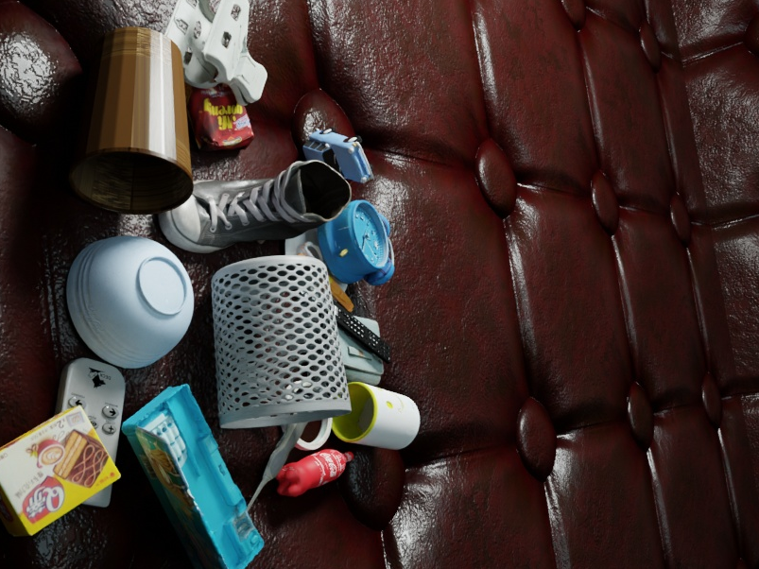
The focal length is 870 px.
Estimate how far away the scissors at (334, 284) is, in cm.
121.7
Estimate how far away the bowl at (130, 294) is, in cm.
94.7
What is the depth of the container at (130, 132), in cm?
95.7
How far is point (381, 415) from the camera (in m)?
1.167
